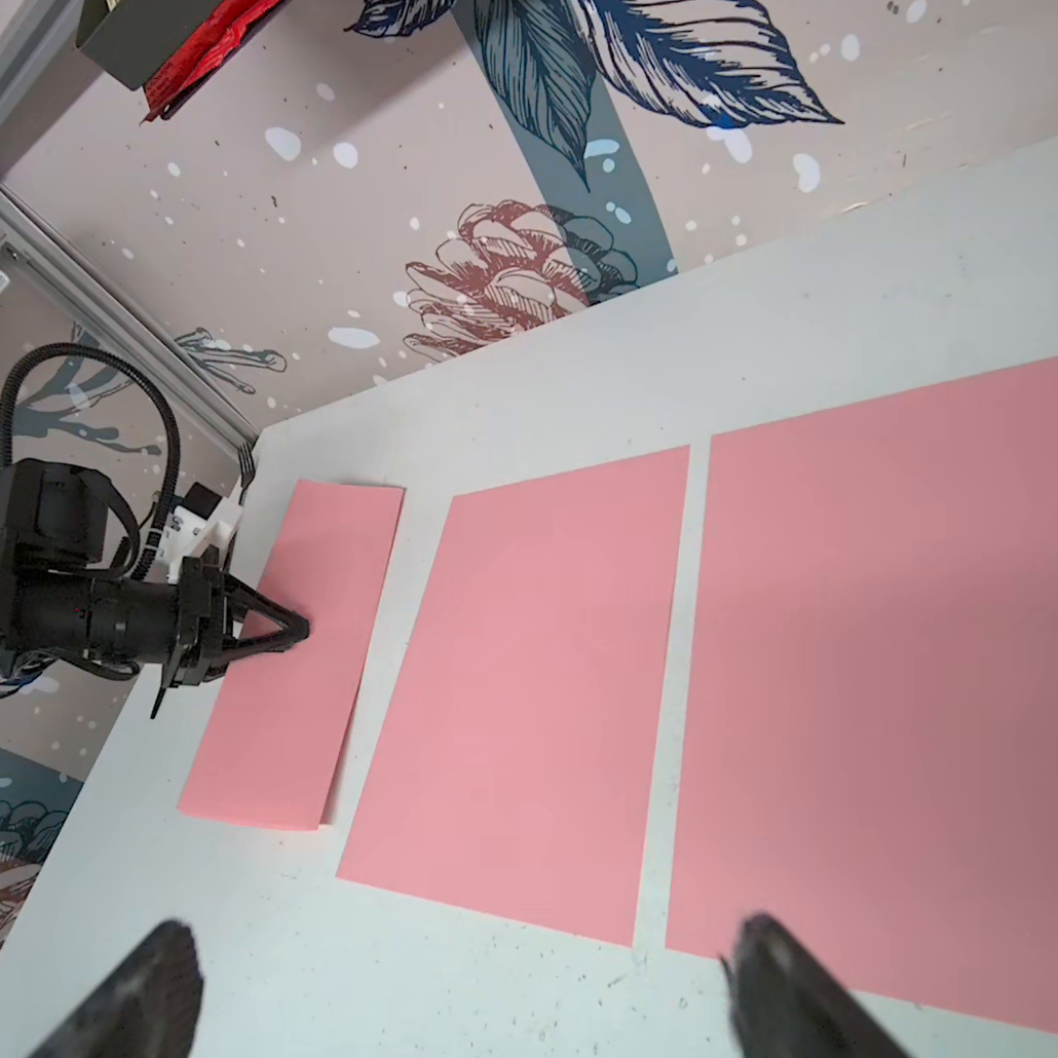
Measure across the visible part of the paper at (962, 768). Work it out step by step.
Actual size ≈ 29.0 cm
Edges: (878, 401), (1021, 1025)
Apparent size = √((1021 − 878)² + (1025 − 401)²) = 640 px
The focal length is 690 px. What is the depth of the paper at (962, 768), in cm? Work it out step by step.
Distance = focal length × actual size ÷ apparent size = 690 × 29.0 ÷ 640 = 31.3 cm
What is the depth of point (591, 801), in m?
0.379
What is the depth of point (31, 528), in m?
0.441
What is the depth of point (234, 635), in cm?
53.4
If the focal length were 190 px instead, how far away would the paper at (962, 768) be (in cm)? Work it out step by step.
Distance = focal length × actual size ÷ apparent size = 190 × 29.0 ÷ 640 = 8.6 cm
